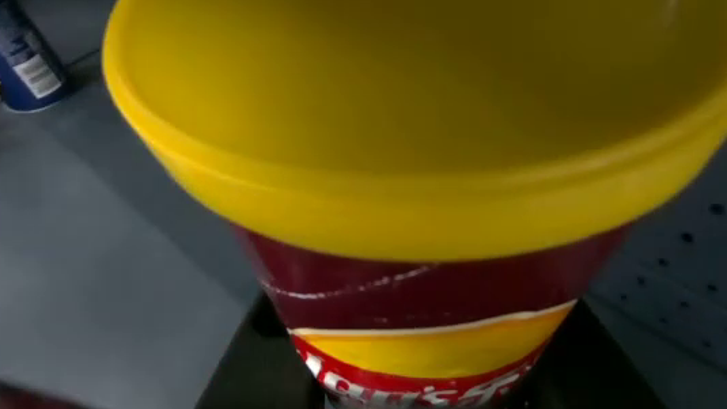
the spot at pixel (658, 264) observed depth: 9.8 in.
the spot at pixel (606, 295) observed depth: 11.5 in.
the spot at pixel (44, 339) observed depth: 11.7 in.
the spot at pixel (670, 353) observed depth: 10.8 in.
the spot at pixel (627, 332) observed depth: 11.2 in.
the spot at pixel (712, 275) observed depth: 9.1 in.
